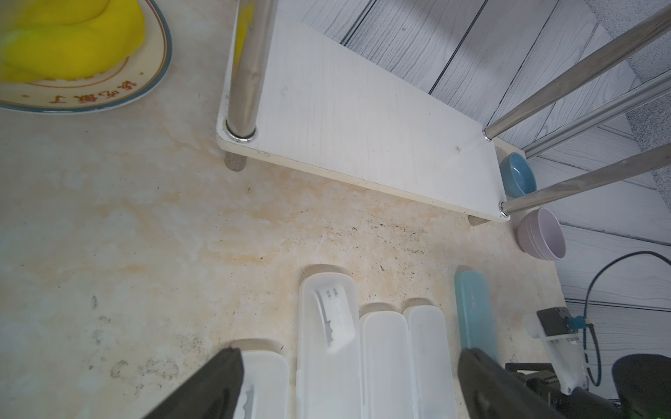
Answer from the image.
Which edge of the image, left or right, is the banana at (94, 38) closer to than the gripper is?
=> left
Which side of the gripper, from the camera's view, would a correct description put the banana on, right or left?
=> left
